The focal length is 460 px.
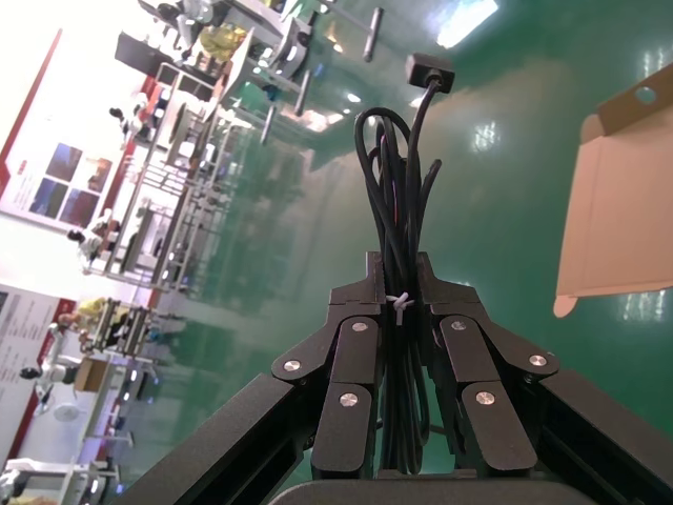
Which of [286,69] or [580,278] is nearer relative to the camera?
[580,278]

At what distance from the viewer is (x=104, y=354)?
20.800ft

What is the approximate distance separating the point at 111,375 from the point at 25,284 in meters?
1.626

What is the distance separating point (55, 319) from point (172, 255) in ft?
6.425

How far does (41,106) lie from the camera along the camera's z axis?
20.411 ft

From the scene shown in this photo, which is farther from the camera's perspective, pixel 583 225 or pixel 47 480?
pixel 47 480

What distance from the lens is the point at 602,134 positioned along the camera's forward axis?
62.1 cm

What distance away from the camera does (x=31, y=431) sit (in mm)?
6372

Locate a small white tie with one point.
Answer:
[399,302]

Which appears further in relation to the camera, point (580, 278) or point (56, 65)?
point (56, 65)

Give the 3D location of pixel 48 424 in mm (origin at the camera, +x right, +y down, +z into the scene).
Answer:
(-3907, 2349, 6435)

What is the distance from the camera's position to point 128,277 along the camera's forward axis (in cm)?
628.3

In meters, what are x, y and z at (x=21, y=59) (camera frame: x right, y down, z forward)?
(-3.997, -2.459, 6.095)

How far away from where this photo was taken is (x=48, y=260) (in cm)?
635.5

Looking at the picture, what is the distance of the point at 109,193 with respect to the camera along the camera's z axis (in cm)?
654.7

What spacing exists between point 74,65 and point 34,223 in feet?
7.102

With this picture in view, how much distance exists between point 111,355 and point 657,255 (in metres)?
6.885

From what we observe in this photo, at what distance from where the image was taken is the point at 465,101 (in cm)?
206.9
